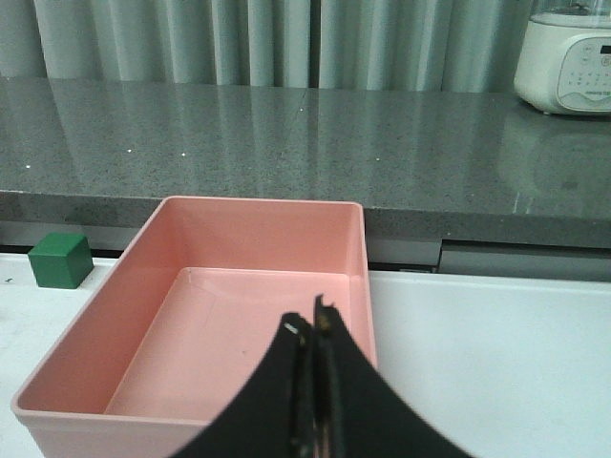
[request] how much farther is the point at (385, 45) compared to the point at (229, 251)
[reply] around 48.4 cm
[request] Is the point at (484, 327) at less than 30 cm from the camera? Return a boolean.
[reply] false
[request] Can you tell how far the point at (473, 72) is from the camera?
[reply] around 110.9 cm
